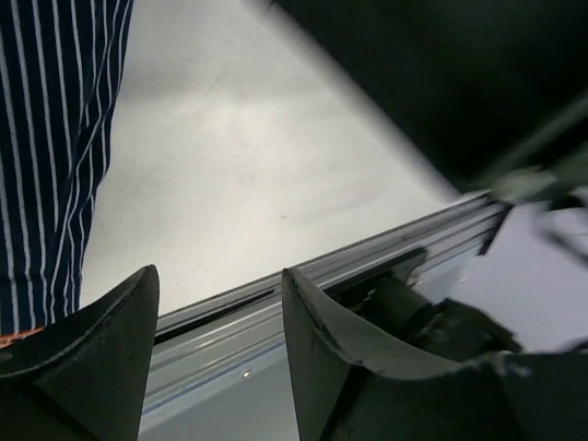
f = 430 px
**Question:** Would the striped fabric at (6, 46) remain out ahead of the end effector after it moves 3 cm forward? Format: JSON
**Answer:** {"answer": true}

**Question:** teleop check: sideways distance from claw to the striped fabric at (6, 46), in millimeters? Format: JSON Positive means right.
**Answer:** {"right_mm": -76}

